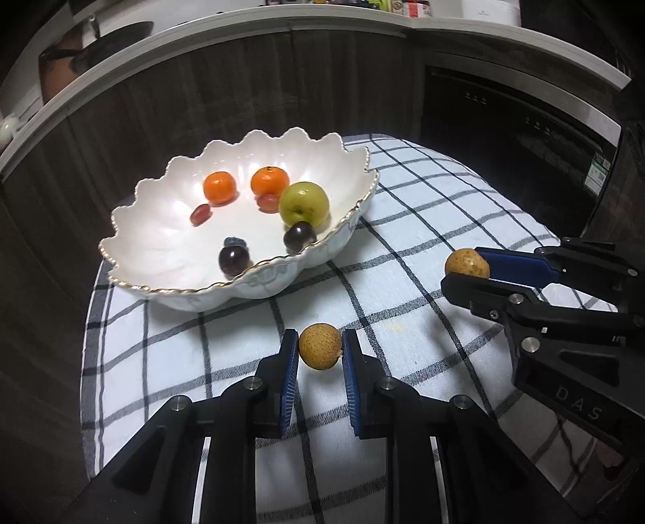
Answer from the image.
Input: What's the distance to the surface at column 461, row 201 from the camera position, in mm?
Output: I'd estimate 271 mm.
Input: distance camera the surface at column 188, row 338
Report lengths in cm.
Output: Estimated at 17.7 cm.
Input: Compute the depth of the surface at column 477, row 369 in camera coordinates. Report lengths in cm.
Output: That's 14.2 cm.
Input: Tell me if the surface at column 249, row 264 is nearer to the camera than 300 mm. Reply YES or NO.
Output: YES
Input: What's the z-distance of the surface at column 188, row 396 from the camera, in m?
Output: I'd estimate 0.145 m.
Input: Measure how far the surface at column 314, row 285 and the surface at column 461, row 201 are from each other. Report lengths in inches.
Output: Looks like 8.7 in.
